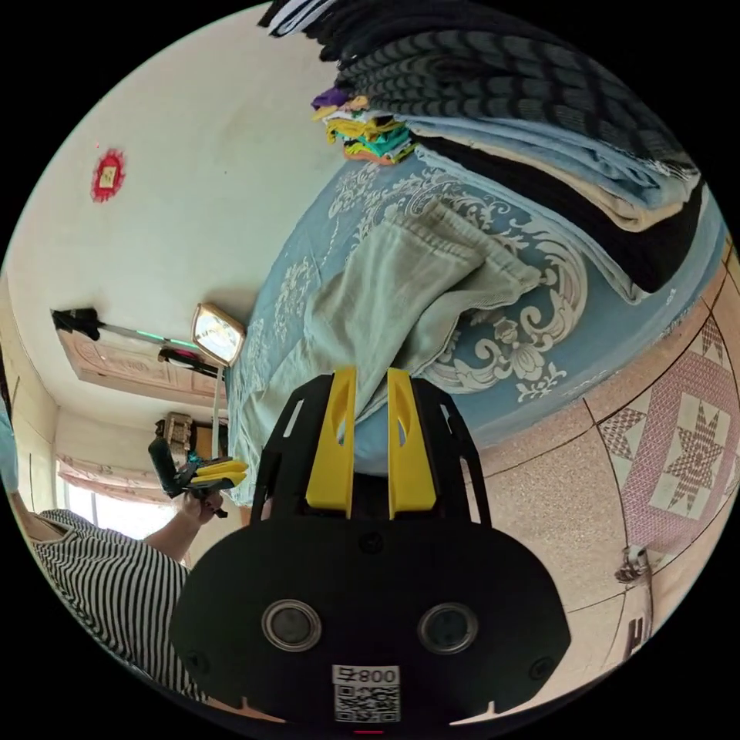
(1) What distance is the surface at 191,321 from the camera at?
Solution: 111.6 cm
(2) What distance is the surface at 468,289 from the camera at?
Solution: 20.9 cm
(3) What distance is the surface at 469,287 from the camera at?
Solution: 21.1 cm
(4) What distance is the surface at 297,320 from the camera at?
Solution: 57.4 cm
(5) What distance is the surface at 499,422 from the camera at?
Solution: 22.2 cm
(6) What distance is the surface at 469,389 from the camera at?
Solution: 21.4 cm
